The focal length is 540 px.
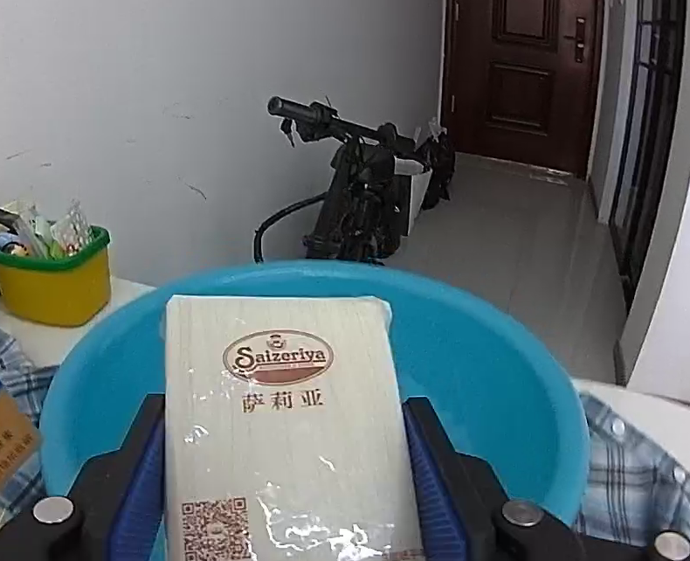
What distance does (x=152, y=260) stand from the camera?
4.033 ft

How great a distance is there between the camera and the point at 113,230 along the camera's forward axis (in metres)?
1.079

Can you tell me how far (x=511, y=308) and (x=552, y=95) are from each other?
2313 millimetres

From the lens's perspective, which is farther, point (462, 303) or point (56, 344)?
point (56, 344)

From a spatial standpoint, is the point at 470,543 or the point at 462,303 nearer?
the point at 470,543

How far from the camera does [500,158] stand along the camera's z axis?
407.0 centimetres

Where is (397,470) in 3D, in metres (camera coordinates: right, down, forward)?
(0.011, 0.038, 0.103)

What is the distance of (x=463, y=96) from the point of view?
3953mm

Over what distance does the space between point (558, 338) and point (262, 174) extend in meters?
1.273

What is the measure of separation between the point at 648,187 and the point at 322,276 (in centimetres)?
228.6

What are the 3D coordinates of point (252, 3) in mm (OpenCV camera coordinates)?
(-246, -791, 1371)

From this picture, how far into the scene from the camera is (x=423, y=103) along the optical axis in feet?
11.457

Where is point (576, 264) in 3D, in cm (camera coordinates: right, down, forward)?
(118.7, -7.7, 256.3)

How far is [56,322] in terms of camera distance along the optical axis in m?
0.535

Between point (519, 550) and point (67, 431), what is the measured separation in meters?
0.285

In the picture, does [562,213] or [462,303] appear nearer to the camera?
[462,303]

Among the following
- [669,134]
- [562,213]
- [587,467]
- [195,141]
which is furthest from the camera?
[562,213]

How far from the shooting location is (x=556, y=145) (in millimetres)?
3841

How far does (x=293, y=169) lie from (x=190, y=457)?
1.822m

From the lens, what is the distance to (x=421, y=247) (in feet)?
8.656

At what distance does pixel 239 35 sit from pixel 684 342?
1.597 metres

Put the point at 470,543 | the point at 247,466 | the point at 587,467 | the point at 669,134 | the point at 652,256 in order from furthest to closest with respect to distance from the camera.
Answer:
the point at 669,134, the point at 652,256, the point at 587,467, the point at 247,466, the point at 470,543

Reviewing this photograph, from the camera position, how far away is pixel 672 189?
4.635 feet
